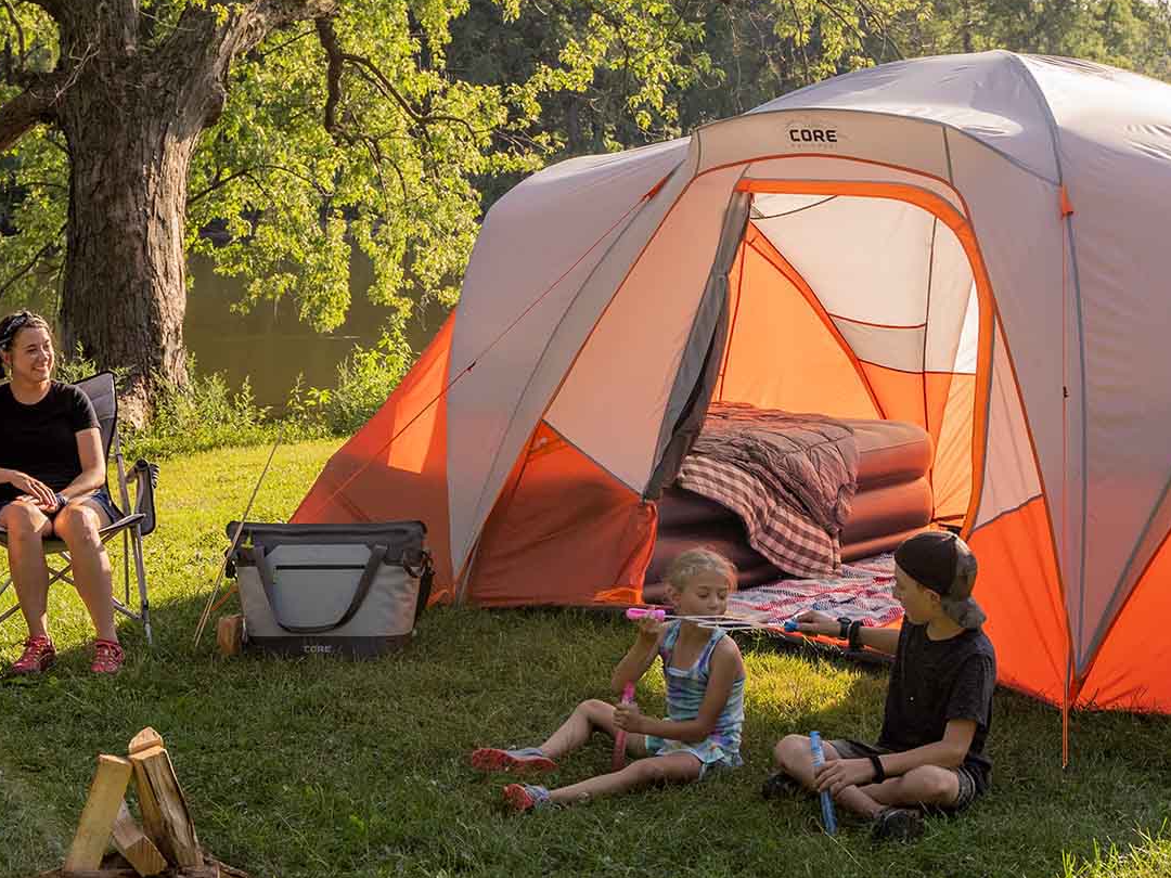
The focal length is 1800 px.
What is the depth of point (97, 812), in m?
3.811
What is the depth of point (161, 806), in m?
3.854
